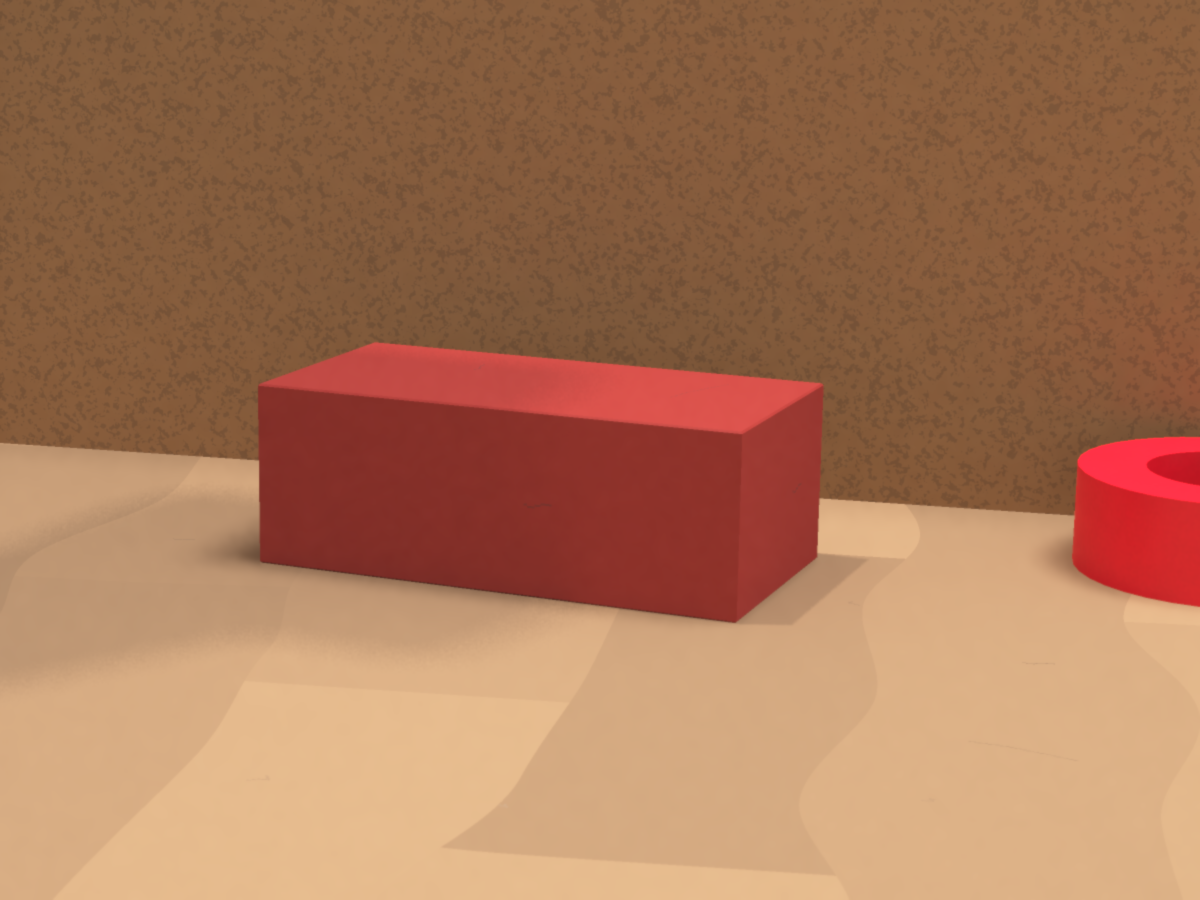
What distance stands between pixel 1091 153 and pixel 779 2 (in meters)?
0.069

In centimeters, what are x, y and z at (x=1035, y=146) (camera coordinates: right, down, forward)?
(8.6, -6.0, 51.4)

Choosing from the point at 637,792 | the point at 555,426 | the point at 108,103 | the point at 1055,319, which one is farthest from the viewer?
the point at 108,103

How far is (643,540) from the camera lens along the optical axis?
0.451 meters

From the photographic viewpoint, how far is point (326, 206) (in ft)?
1.797

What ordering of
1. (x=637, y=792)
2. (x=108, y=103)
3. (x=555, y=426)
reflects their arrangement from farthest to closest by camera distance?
(x=108, y=103), (x=555, y=426), (x=637, y=792)

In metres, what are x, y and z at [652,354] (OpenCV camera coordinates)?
(0.011, -0.020, 0.539)

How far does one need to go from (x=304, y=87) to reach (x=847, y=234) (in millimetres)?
118

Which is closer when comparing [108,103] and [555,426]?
[555,426]

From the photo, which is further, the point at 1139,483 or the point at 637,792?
the point at 1139,483

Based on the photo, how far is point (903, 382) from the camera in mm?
529

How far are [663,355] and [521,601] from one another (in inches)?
3.77

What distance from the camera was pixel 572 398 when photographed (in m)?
0.466

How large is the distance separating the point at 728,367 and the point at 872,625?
102mm

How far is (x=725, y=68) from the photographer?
20.61 inches

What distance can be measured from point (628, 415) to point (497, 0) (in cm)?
11.9

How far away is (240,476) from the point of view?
0.548m

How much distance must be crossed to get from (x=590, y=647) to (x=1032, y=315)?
138 mm

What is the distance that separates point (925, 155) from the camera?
51.9 centimetres

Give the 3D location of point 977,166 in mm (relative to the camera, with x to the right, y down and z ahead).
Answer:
(75, -56, 517)

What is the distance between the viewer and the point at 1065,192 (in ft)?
1.687

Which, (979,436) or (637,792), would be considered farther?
(979,436)

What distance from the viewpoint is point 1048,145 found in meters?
0.513
